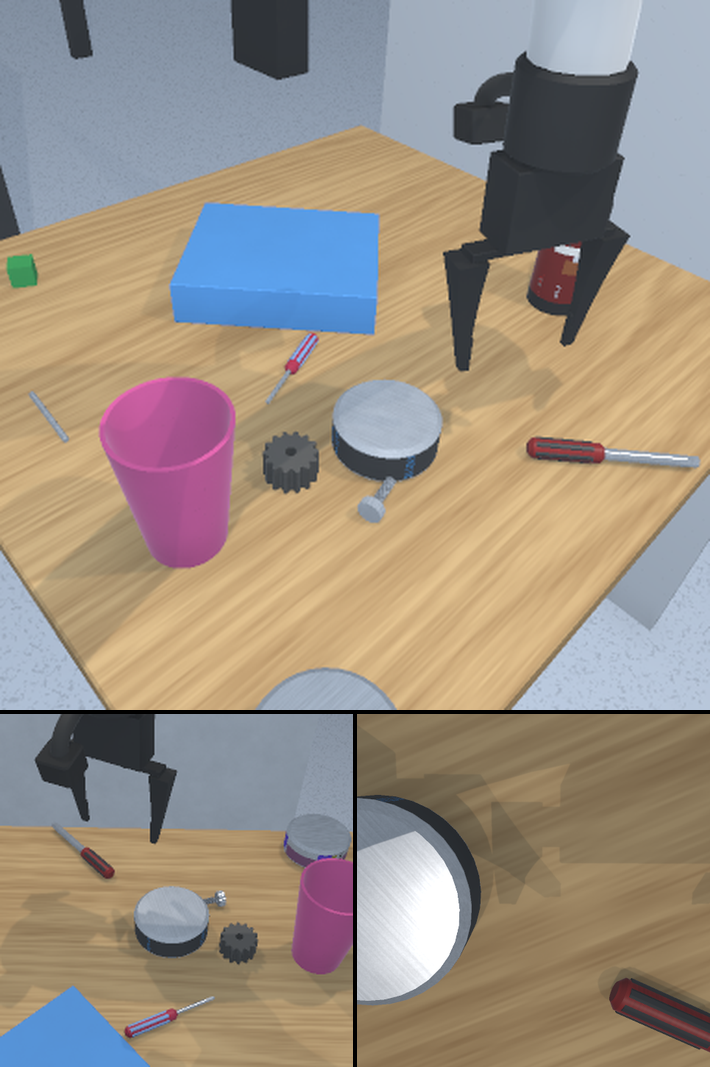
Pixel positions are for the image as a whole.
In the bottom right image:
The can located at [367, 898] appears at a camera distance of 0.195 metres.
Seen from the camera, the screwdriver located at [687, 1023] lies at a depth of 0.223 metres.
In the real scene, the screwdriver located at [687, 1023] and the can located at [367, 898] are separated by 0.149 metres, point to point.
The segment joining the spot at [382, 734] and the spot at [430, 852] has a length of 0.063 metres.
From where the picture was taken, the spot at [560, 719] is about 0.210 metres away.
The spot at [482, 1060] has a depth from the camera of 0.249 metres.
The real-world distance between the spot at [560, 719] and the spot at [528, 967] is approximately 0.114 metres.
